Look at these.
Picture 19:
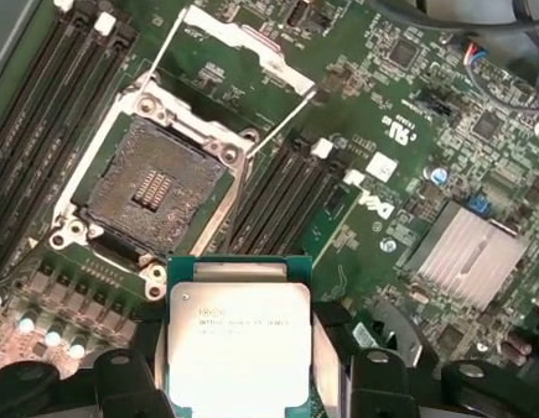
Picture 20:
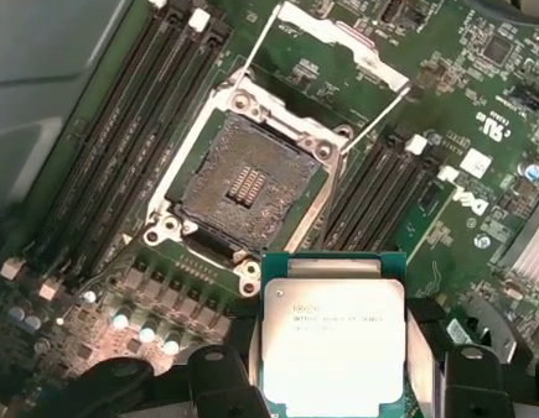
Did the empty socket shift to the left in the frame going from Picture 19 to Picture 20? no
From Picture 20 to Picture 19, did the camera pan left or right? right
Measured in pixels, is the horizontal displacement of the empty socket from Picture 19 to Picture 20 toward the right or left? right
